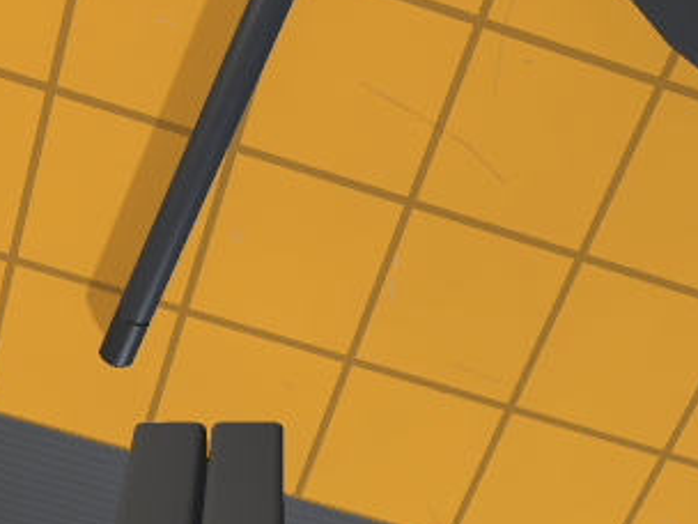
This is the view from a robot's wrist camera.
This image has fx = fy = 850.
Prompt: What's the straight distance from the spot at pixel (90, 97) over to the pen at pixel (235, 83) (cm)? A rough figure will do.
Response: Approximately 3cm.

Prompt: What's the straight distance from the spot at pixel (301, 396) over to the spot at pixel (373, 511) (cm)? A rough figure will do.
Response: Approximately 4cm.

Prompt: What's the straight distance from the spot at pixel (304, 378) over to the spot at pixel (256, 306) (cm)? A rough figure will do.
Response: Approximately 2cm.

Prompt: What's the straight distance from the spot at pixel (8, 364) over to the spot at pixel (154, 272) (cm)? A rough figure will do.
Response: Approximately 5cm.

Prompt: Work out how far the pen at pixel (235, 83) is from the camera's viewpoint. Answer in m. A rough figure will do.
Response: Approximately 0.18m.

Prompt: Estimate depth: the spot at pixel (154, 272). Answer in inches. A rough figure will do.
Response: Approximately 8in.

